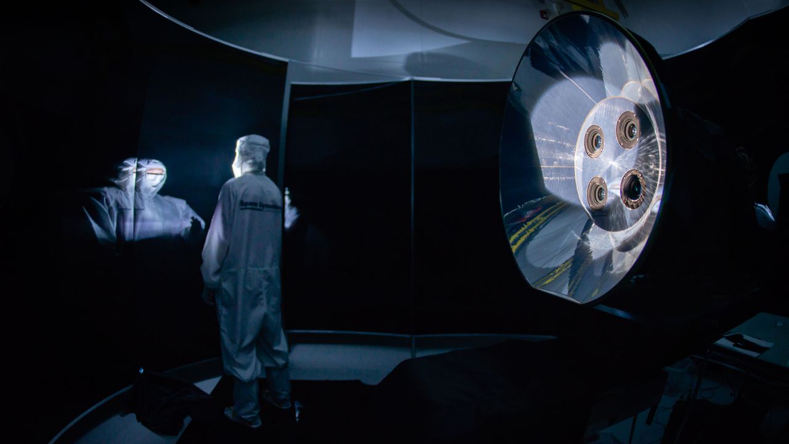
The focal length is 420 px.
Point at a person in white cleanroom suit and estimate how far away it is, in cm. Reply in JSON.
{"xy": [248, 281], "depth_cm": 249.3}
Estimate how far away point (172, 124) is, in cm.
259.6
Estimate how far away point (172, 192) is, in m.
2.638
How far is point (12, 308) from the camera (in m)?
1.718
